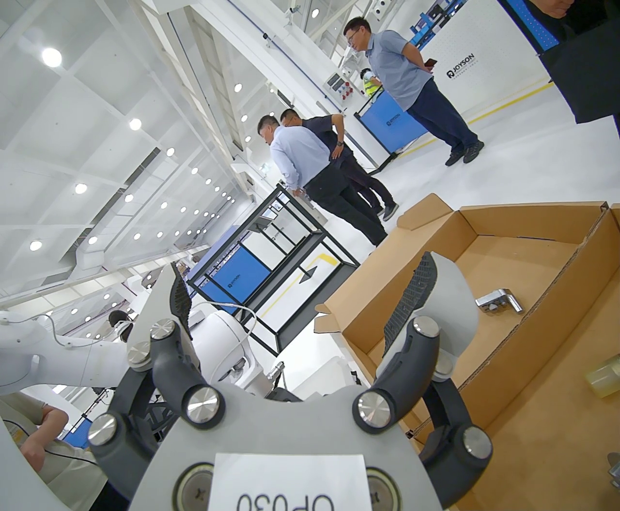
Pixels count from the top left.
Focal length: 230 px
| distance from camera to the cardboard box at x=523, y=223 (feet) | 1 |
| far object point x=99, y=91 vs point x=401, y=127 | point x=401, y=127 |
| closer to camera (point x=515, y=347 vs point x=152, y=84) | point x=515, y=347 |
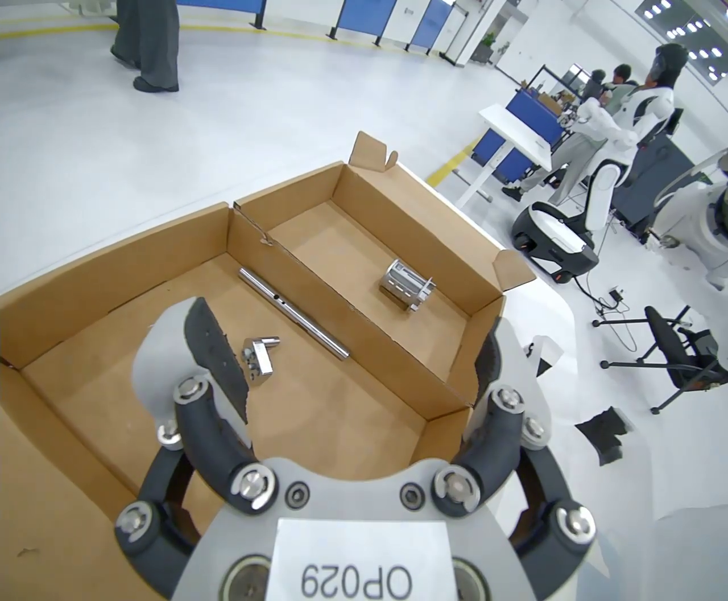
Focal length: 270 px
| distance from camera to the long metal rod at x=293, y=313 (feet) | 1 |
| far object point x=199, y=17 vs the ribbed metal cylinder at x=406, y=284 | point x=199, y=17 |
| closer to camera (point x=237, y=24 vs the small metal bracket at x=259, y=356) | small metal bracket at x=259, y=356 |
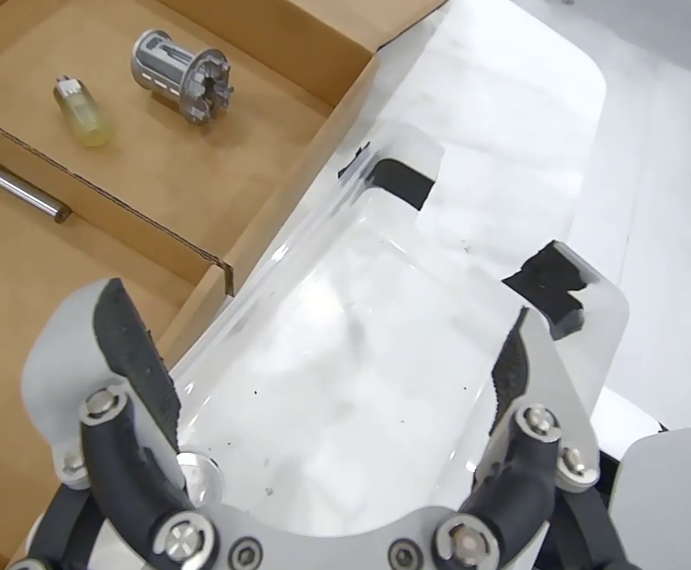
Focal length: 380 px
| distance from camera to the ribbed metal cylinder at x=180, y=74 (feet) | 1 |
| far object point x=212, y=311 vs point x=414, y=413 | point x=414, y=413 |
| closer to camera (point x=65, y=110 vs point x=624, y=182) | point x=65, y=110 |
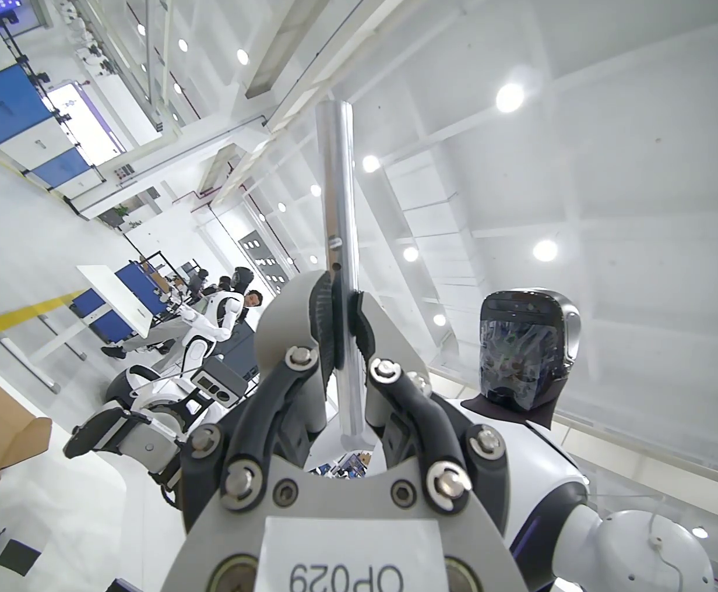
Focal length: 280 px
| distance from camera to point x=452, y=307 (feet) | 15 |
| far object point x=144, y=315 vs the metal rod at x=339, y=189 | point x=144, y=315 |
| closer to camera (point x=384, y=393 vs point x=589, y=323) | point x=384, y=393 |
